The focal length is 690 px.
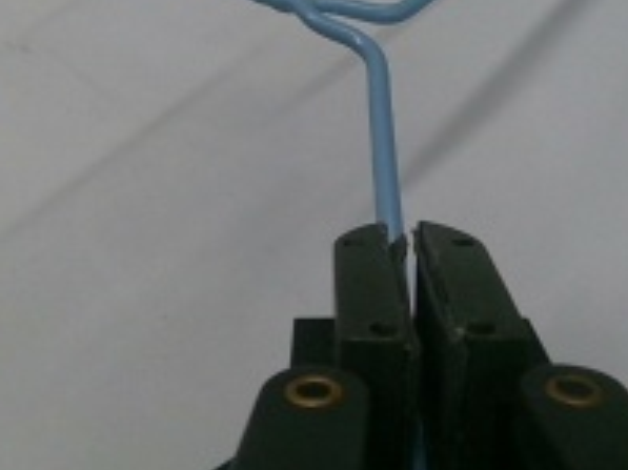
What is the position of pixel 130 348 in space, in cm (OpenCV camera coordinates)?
(-4.7, 2.9, 17.7)

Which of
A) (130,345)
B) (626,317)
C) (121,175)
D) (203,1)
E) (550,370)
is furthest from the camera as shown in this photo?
(203,1)

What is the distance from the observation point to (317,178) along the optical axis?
7.44 inches

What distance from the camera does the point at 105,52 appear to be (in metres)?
0.23

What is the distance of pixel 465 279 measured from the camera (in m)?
0.09

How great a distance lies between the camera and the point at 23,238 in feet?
0.66

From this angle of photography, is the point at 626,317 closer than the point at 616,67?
Yes

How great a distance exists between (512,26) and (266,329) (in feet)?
0.37

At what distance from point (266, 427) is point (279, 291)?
109mm

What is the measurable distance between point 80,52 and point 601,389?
0.21 metres

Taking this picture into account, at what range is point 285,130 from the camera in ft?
0.65

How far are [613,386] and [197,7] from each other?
0.638 ft

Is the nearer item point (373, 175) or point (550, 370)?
point (550, 370)

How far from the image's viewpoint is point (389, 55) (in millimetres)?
203

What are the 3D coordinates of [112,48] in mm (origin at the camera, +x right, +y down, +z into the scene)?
(-66, -61, 227)

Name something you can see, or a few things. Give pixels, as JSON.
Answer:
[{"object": "hanger", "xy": [383, 134]}]

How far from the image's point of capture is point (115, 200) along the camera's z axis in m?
0.20

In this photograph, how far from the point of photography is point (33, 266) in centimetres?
19.5
